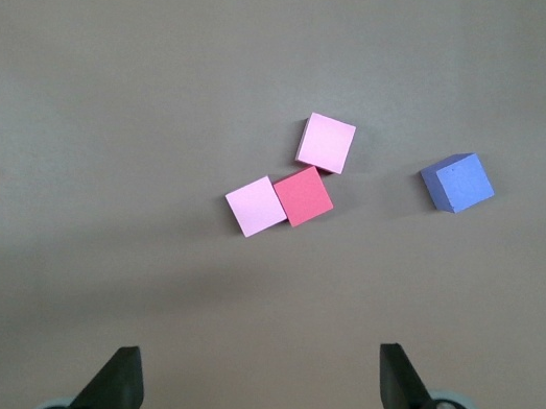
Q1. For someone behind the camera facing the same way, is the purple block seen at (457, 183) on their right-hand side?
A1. Yes.

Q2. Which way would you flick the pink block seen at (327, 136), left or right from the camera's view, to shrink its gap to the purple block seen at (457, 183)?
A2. Right.

